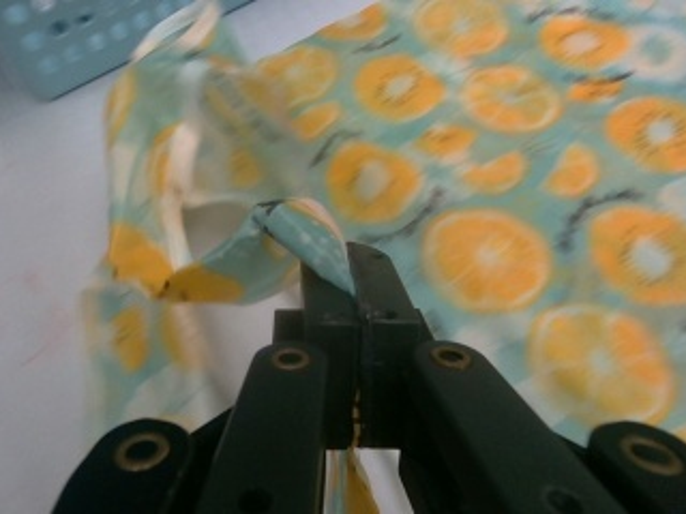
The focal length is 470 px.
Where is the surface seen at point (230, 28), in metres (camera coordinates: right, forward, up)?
(-0.072, 0.291, 0.146)

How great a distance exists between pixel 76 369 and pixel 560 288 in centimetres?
20.2

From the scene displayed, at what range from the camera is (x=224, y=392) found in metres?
0.169

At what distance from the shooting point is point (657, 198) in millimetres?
219

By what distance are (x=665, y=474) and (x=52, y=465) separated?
0.188m

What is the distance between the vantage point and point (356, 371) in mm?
83

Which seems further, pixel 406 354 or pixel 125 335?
pixel 125 335

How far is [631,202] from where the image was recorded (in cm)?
21.8

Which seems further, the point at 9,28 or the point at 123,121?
the point at 9,28

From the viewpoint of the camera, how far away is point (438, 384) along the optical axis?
0.068 metres

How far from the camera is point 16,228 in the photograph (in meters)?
0.217

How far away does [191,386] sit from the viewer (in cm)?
16.8

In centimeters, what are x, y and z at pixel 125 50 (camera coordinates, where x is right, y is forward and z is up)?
(-13.1, 26.7, 12.4)

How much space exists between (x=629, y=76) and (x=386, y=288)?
236mm

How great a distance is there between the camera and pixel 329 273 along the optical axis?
9.7 centimetres

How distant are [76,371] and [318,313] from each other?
0.148 meters

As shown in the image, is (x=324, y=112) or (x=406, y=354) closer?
(x=406, y=354)
